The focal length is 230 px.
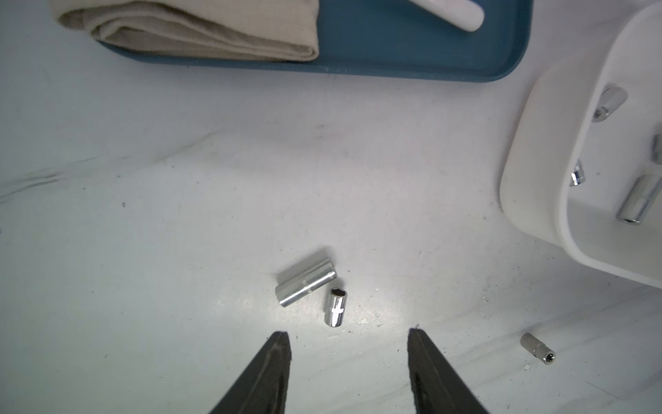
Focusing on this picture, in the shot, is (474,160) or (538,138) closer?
(538,138)

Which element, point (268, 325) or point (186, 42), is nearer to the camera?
point (186, 42)

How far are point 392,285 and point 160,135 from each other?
20.7cm

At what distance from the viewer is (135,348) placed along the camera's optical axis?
0.175 metres

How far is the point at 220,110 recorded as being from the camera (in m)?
0.160

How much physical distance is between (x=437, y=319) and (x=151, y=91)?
0.286 metres

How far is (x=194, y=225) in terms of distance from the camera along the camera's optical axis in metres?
0.169

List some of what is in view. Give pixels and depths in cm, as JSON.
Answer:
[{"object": "folded beige cloth", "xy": [200, 29], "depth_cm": 12.9}]

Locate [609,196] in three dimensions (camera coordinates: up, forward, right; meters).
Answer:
(0.010, 0.235, 0.274)

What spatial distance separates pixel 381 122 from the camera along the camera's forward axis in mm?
183

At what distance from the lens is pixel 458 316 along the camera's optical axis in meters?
0.228

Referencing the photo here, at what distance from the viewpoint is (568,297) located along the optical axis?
0.827 ft

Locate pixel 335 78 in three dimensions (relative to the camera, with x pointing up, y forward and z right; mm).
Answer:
(89, 171, -3)

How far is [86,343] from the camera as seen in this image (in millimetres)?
167

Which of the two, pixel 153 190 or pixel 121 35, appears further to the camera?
pixel 153 190

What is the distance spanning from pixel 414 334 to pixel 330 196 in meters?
0.115

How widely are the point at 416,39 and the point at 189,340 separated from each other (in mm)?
278

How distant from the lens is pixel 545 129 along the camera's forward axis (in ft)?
0.564
